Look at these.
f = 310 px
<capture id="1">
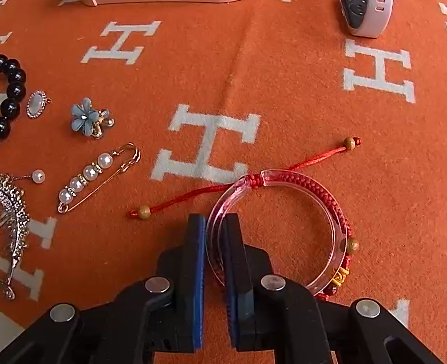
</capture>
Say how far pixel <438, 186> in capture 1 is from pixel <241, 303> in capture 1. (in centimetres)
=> 12.1
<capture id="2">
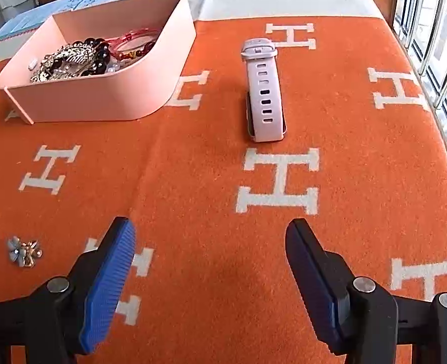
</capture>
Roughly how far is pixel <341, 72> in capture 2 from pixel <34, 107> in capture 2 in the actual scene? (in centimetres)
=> 26.4
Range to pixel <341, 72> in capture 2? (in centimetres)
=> 21.9
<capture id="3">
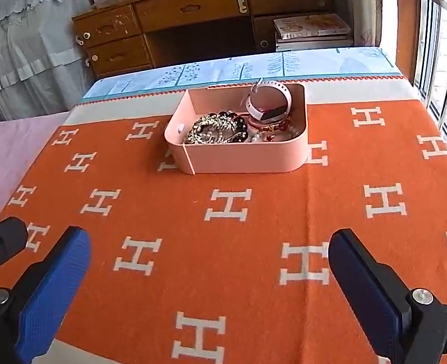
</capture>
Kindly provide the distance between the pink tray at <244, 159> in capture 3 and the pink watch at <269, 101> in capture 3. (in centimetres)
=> 12.2
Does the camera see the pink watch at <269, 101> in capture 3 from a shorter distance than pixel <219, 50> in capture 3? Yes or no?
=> Yes
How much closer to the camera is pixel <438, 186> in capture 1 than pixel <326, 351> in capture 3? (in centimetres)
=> 8.5
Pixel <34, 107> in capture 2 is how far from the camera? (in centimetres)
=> 23.0
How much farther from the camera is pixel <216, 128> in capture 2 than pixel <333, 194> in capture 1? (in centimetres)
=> 7.3
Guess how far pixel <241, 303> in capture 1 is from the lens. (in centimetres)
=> 7.3
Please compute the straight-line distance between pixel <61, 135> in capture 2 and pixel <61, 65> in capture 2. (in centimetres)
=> 10.1
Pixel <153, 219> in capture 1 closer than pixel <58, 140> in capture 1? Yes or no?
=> Yes
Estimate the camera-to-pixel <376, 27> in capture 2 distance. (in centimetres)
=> 24.4
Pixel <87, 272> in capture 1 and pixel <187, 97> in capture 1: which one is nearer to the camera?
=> pixel <87, 272> in capture 1
